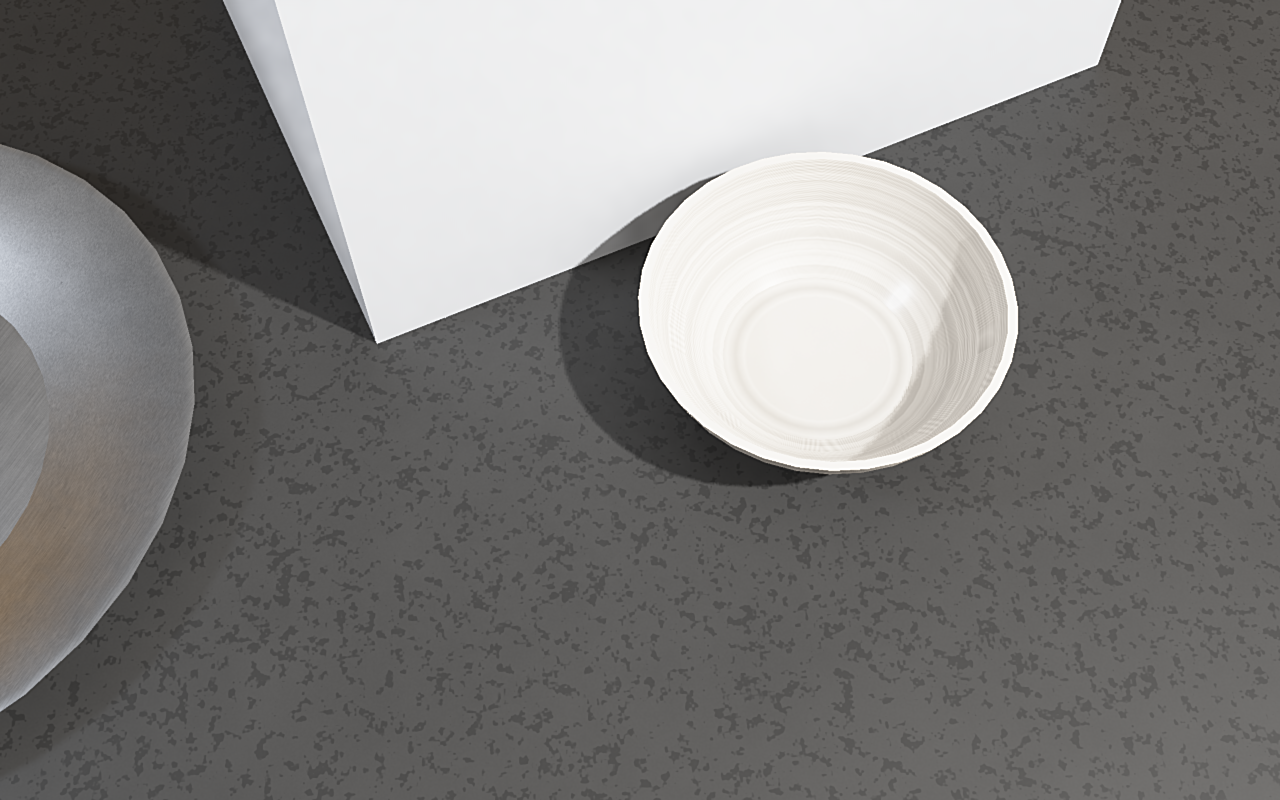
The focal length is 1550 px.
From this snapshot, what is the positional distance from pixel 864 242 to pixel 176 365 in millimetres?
241

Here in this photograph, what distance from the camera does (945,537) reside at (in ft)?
1.67

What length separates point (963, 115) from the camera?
1.952 feet

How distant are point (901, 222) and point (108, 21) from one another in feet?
1.07

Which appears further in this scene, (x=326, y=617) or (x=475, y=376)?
(x=475, y=376)

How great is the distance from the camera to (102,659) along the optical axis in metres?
0.49

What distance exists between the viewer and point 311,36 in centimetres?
41.5

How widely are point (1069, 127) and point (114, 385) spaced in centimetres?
36.2

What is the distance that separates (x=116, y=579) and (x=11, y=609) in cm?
3.6

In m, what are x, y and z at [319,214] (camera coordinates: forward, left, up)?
(0.573, 0.118, 0.068)

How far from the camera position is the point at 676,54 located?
1.604ft

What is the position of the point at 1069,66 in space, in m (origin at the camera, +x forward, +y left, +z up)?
(0.600, -0.166, 0.129)

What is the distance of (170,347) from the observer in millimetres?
525

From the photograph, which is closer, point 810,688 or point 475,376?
point 810,688

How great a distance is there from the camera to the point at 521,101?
475 millimetres

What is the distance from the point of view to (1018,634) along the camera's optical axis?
49.2 cm

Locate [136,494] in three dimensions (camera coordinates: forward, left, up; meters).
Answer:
(0.500, 0.162, -0.030)

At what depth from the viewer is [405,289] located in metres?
0.53

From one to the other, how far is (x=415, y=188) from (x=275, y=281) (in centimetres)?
9.9

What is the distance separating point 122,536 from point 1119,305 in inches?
13.74
